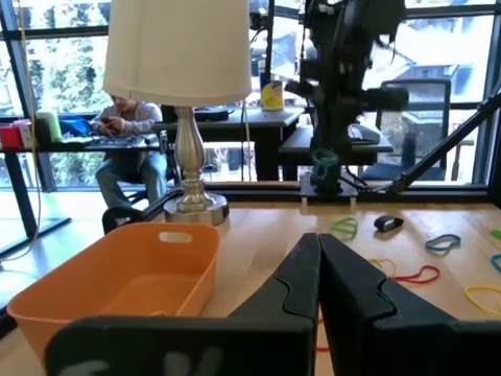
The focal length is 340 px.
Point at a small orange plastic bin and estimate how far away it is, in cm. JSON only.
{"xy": [143, 273], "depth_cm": 46.4}
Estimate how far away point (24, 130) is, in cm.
232.3
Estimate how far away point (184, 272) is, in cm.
46.4
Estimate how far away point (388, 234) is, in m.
0.589
